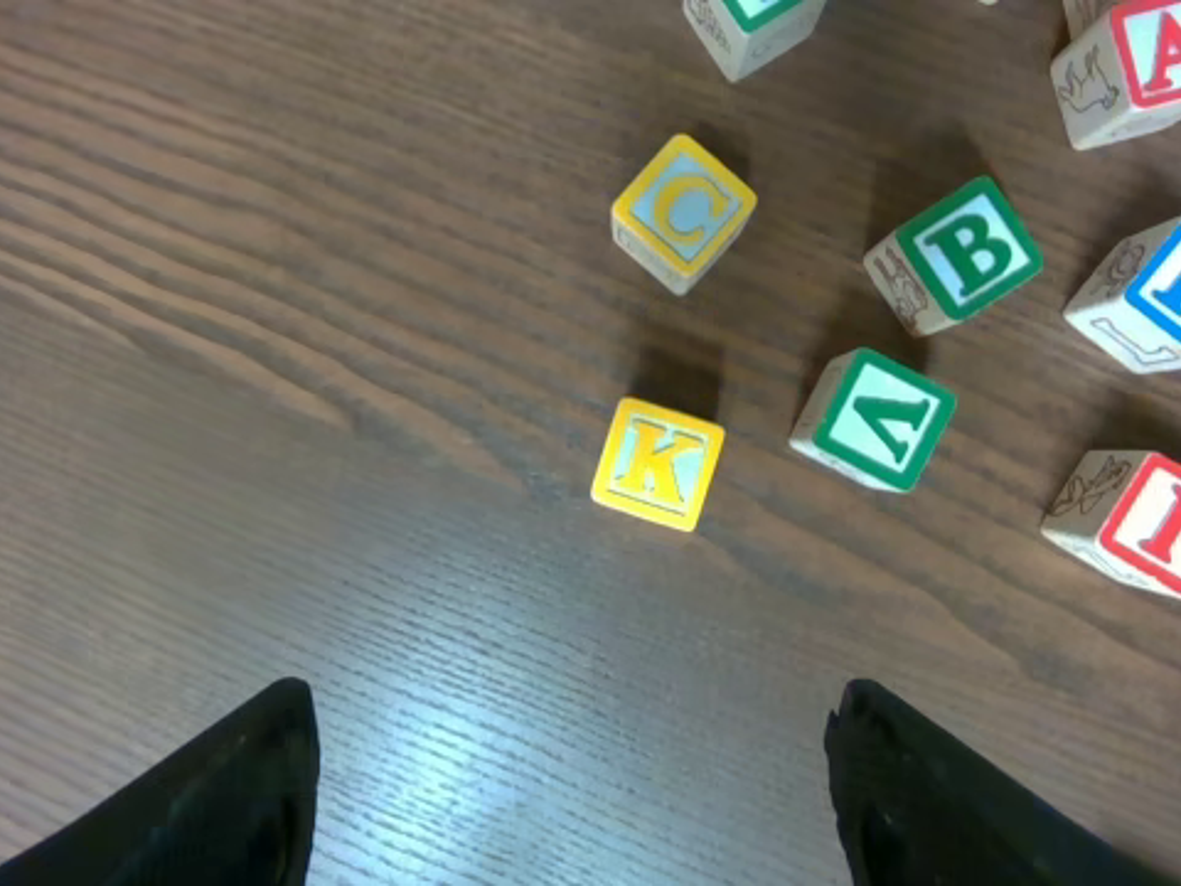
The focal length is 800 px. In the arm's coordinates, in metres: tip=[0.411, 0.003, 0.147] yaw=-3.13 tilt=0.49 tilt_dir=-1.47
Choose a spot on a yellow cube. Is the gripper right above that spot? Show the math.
Yellow cube: at (663, 446)
Where the gripper would land: (587, 568)
Gap right in the picture: about 0.021 m
Gap up in the picture: about 0.037 m
Picture right, in the arm's axes = (cos(yaw), sin(yaw)) = (cos(-3.13), sin(-3.13)) = (-1.000, -0.012)
Picture up, in the arm's axes = (-sin(yaw), cos(yaw)) = (0.012, -1.000)
Move = gap right * picture right + gap up * picture up = 0.021 * (-1.000, -0.012) + 0.037 * (0.012, -1.000) = (-0.021, -0.037) m
Goal = tip + move = (0.411, 0.003) + (-0.021, -0.037) = (0.390, -0.034) m
Distance to move = sqrt((-0.021)^2 + (-0.037)^2) = 0.043 m
Lined up (within 0.02 m)? 0.043 >= 0.02, so no
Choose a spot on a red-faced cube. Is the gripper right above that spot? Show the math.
Red-faced cube: at (1142, 518)
Where the gripper would land: (587, 568)
Gap right in the picture: about 0.148 m
Gap up in the picture: about 0.019 m
Picture right, in the arm's axes = (cos(yaw), sin(yaw)) = (cos(-3.13), sin(-3.13)) = (-1.000, -0.012)
Picture up, in the arm's axes = (-sin(yaw), cos(yaw)) = (0.012, -1.000)
Move = gap right * picture right + gap up * picture up = 0.148 * (-1.000, -0.012) + 0.019 * (0.012, -1.000) = (-0.148, -0.021) m
Goal = tip + move = (0.411, 0.003) + (-0.148, -0.021) = (0.263, -0.018) m
Distance to move = sqrt((-0.148)^2 + (-0.021)^2) = 0.149 m
Lined up (within 0.02 m)? 0.149 >= 0.02, so no
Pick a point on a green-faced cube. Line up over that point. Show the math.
Green-faced cube: at (958, 259)
Where the gripper would land: (587, 568)
Gap right in the picture: about 0.100 m
Gap up in the picture: about 0.088 m
Picture right, in the arm's axes = (cos(yaw), sin(yaw)) = (cos(-3.13), sin(-3.13)) = (-1.000, -0.012)
Picture up, in the arm's axes = (-sin(yaw), cos(yaw)) = (0.012, -1.000)
Move = gap right * picture right + gap up * picture up = 0.100 * (-1.000, -0.012) + 0.088 * (0.012, -1.000) = (-0.099, -0.089) m
Goal = tip + move = (0.411, 0.003) + (-0.099, -0.089) = (0.312, -0.086) m
Distance to move = sqrt((-0.099)^2 + (-0.089)^2) = 0.133 m
Lined up before the move (within 0.02 m)? 0.133 >= 0.02, so no
